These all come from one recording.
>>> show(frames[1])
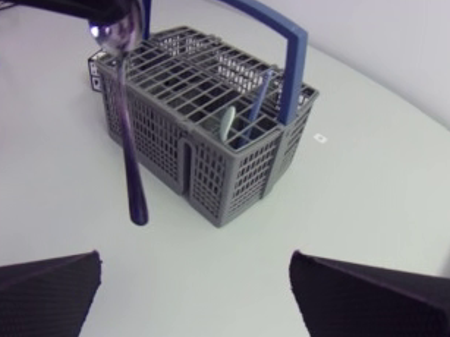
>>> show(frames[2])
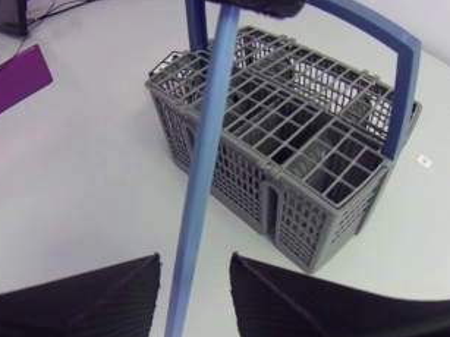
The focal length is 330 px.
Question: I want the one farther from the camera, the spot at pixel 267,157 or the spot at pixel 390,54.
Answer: The spot at pixel 390,54.

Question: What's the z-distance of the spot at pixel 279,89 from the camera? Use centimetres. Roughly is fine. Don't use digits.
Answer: Twenty-eight centimetres.

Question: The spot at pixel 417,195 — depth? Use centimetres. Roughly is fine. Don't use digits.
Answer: Thirty-three centimetres.

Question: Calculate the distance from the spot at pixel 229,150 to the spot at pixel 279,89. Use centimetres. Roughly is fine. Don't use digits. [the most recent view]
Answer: Seven centimetres.

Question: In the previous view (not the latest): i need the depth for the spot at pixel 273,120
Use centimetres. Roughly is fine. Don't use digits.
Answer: Thirty centimetres.

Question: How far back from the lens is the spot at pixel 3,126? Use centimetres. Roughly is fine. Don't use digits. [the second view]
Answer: Fifty centimetres.

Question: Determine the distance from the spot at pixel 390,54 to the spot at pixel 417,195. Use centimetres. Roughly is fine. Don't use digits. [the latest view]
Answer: Thirty centimetres.

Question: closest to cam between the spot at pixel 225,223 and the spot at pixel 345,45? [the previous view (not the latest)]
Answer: The spot at pixel 225,223.

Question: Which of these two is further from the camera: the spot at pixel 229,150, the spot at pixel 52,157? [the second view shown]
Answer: The spot at pixel 52,157.

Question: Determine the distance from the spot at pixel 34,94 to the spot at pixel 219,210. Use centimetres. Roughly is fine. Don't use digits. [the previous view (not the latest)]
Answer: Thirty-nine centimetres.

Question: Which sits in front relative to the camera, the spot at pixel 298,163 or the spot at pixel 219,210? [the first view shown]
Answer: The spot at pixel 219,210.

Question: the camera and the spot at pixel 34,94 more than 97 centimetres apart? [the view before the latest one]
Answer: No.

